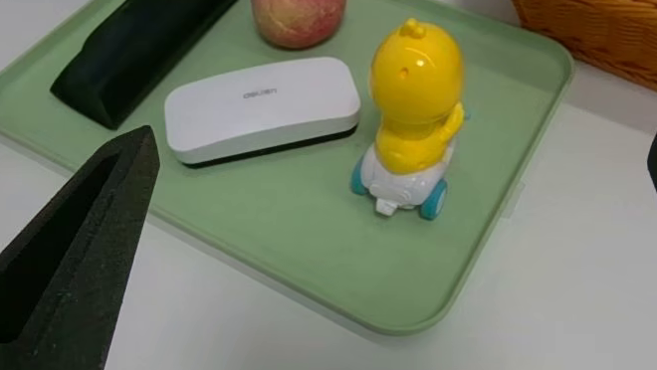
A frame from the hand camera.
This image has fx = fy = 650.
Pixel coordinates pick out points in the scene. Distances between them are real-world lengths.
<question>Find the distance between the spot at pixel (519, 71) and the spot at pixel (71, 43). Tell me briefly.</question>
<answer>35.4 cm or so.</answer>
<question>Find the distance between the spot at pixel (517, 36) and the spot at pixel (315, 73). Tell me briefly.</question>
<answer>16.0 cm or so.</answer>
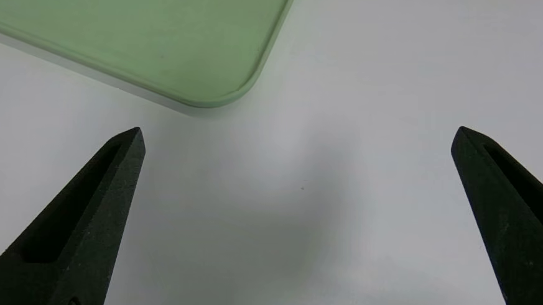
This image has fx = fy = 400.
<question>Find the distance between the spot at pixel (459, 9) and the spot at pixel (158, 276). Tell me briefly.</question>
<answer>25.8 cm or so.</answer>
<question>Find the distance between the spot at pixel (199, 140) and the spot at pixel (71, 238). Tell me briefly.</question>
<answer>15.6 cm or so.</answer>
